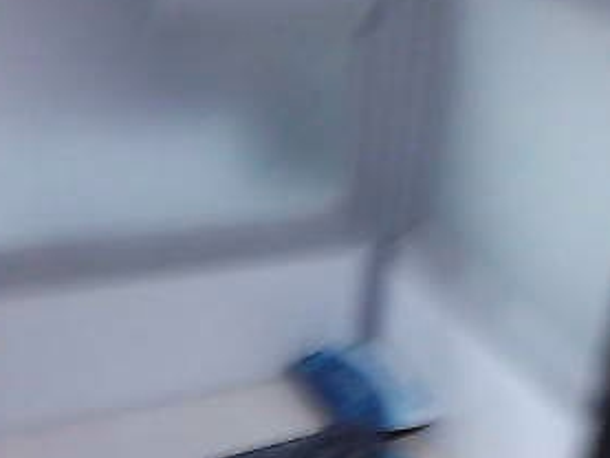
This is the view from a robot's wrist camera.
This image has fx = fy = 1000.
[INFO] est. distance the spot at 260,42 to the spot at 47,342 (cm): 30.3
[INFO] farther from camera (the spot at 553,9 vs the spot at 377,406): spot at 377,406
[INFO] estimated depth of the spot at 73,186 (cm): 82.5
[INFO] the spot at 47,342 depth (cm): 84.8
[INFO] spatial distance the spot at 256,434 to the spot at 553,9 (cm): 43.6
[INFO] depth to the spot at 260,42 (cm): 84.9
